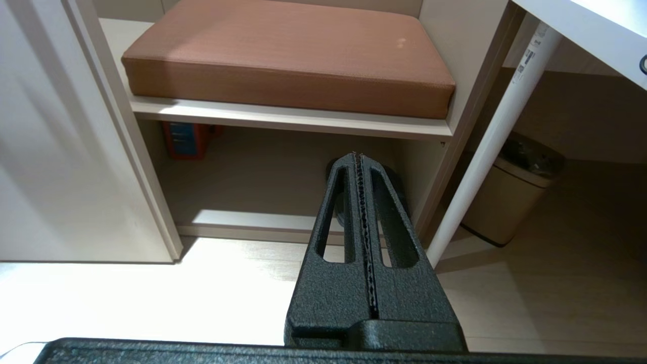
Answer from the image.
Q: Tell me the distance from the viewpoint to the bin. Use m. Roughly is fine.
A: Approx. 0.88 meters
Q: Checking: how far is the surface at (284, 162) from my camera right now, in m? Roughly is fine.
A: Approx. 1.11 meters
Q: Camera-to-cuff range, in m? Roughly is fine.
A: Not in view
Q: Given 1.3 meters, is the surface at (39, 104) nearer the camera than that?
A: Yep
